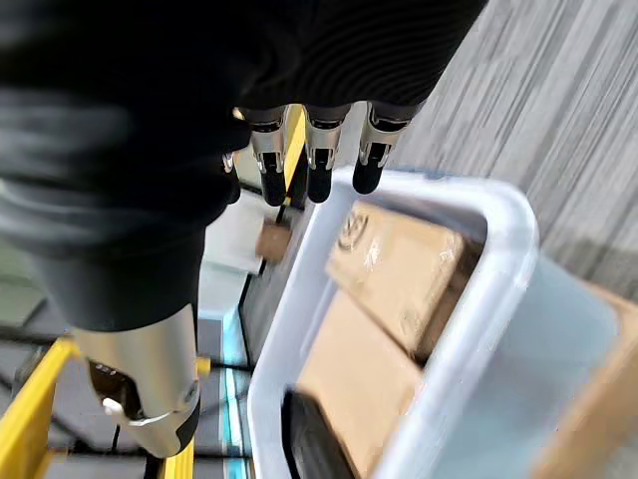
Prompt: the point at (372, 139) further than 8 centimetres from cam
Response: Yep.

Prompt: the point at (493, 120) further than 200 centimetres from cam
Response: Nope.

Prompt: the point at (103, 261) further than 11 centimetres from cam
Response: Nope.

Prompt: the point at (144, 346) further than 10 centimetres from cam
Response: Nope.

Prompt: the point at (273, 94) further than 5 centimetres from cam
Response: Yep.

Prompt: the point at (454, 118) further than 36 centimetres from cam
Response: Yep.

